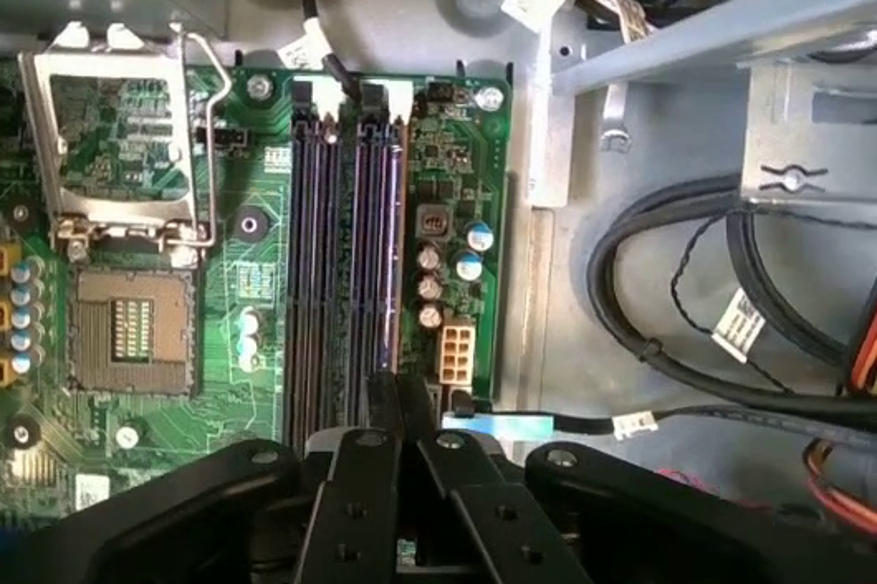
Q1. Would a person carrying the ram over to the empty processor socket have to move it toward the right or the left side of the photo? Answer in JSON.
A1. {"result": "left"}

Q2. Does the empty processor socket exceed the width that fits between gripper fingers opened to 9 cm? Answer in JSON.
A2. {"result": false}

